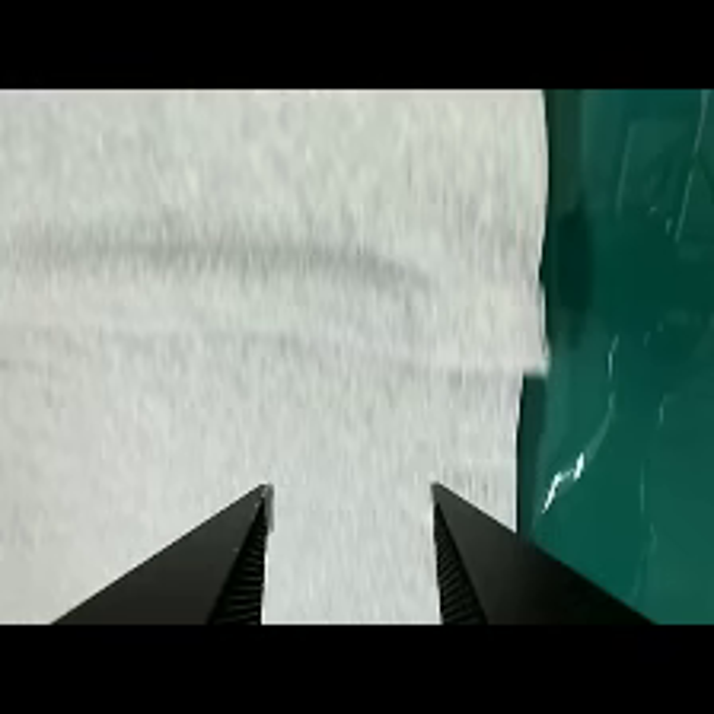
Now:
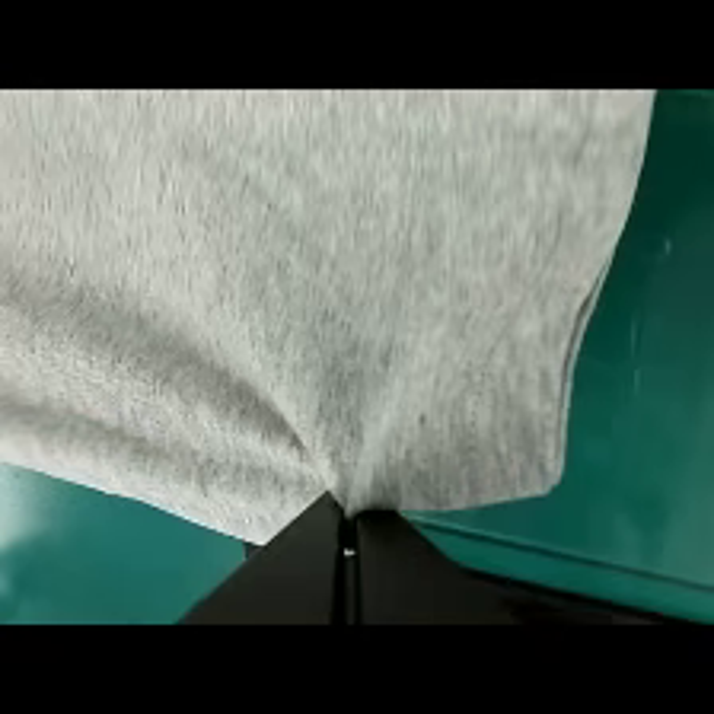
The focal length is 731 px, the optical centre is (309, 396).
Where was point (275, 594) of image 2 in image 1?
on the gripper
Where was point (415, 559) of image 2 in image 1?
on the gripper
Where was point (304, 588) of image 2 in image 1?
on the gripper
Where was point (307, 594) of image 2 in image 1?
on the gripper
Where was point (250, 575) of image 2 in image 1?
on the gripper
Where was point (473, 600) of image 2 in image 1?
on the gripper
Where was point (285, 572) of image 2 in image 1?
on the gripper
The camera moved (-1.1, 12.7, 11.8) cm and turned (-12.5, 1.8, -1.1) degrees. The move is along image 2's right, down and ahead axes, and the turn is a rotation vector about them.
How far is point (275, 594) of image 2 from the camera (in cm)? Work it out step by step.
Same point in image 1: it moves with the camera, so can't triangulate
Depth ≈ 11.2 cm
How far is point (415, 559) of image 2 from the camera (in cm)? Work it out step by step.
Same point in image 1: it moves with the camera, so can't triangulate
Depth ≈ 13.0 cm
